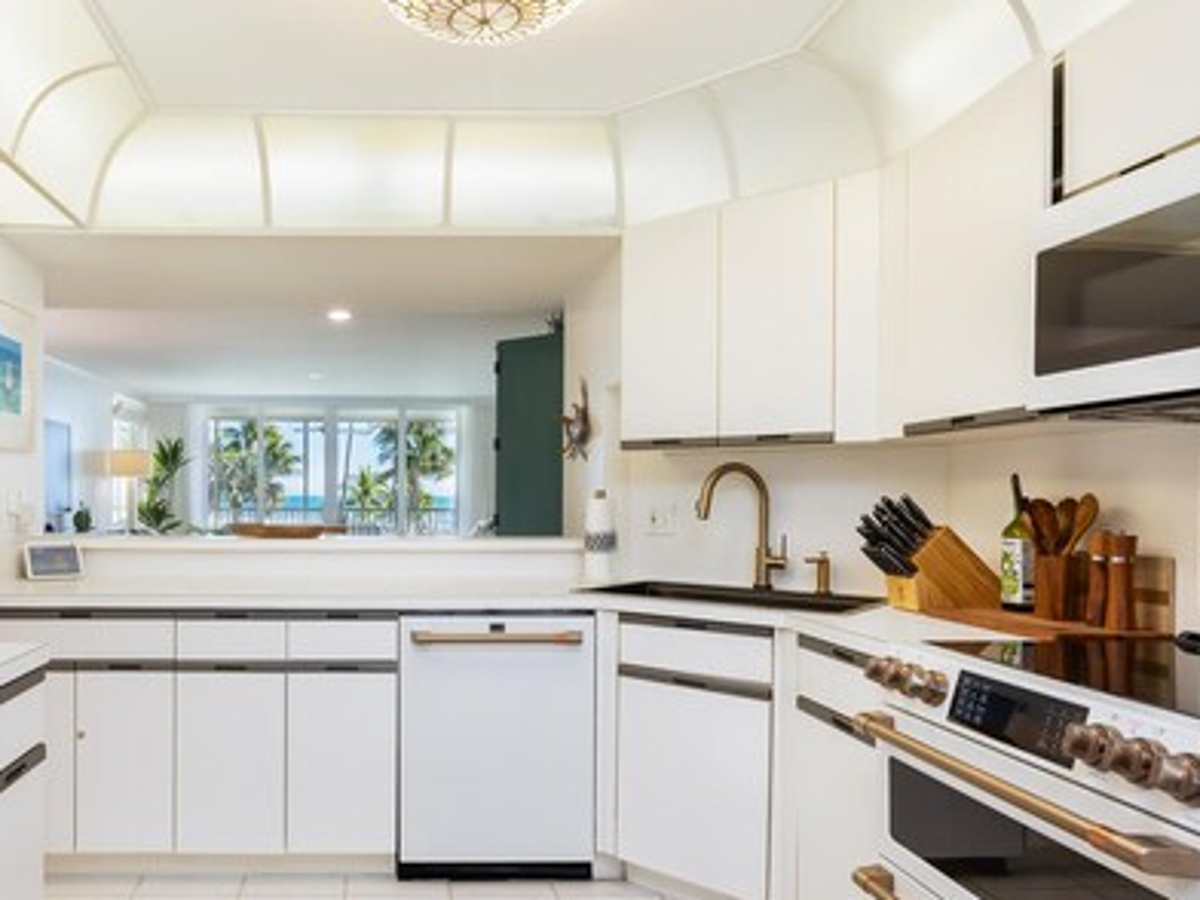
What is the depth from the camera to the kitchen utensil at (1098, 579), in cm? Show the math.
Edges: (1099, 532), (1094, 625)
Real size across the view: about 20.6 cm
Size in the image = sqrt((1099 - 1094)^2 + (625 - 532)^2) = 93 px
Focal length: about 960 px
Distance = focal length * real size / size in the image = 960 * 20.6 / 93 = 212.6 cm
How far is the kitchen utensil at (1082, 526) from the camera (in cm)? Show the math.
Edges: (1086, 493), (1074, 552)
Real size across the view: about 13.6 cm
Size in the image = sqrt((1086 - 1074)^2 + (552 - 493)^2) = 60 px
Distance = focal length * real size / size in the image = 960 * 13.6 / 60 = 217.6 cm
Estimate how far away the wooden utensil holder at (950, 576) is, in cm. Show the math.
Edges: (887, 579), (997, 579)
Real size across the view: about 28.1 cm
Size in the image = 997 - 887 = 110 px
Distance = focal length * real size / size in the image = 960 * 28.1 / 110 = 245.2 cm
